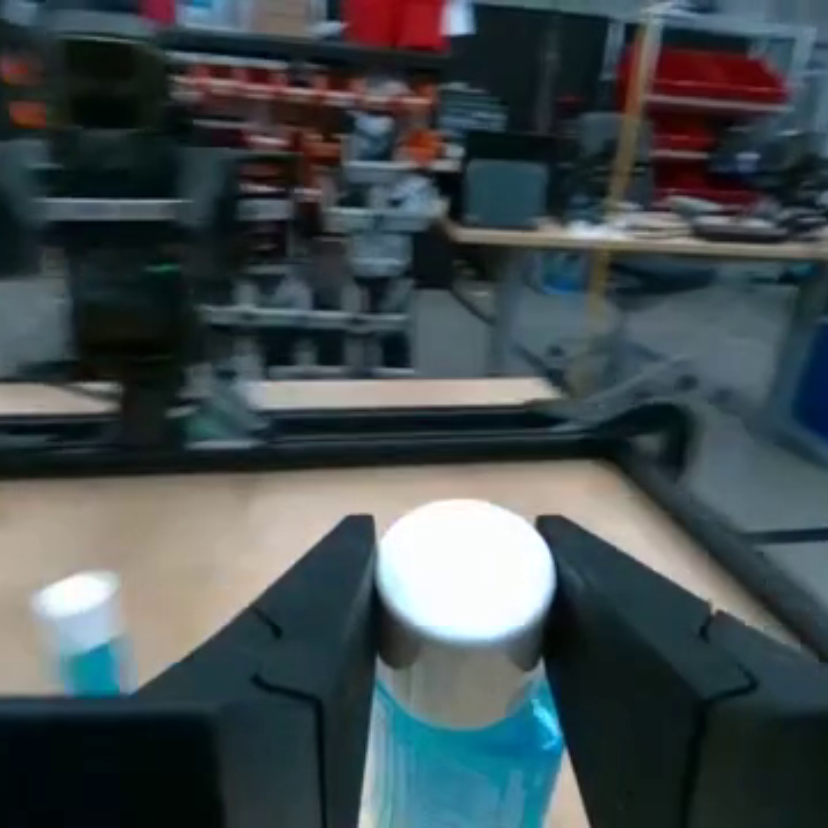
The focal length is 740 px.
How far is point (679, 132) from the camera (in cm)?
458.8
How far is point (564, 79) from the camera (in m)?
4.723
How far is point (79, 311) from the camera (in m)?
0.483
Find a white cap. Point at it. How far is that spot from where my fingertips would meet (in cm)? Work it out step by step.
Where the fingertips would meet: at (452, 545), depth: about 10.9 cm
White cap: at (465, 566), depth: about 8.9 cm
Ahead = object depth - fingertip depth = 8.9 - 10.9 = -2.0 cm
Right of the fingertips: about 0.0 cm
Down from the fingertips: about -0.1 cm
Total distance = sqrt(ahead^2 + right^2 + down^2) = sqrt((-2.0)^2 + 0.0^2 + (-0.1)^2) = 2.0 cm
